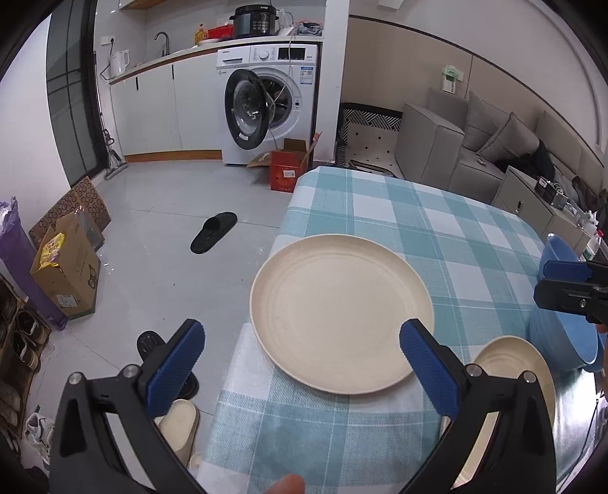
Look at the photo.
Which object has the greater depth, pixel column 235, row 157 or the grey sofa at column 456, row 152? I think pixel column 235, row 157.
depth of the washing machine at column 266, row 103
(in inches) I'd estimate 35.8 in.
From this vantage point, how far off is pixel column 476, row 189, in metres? Somewhere near 1.075 m.
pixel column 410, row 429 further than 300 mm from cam no
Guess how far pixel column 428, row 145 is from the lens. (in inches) Pixel column 428, row 145 sits about 41.2 in away.
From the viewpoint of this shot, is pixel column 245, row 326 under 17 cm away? no
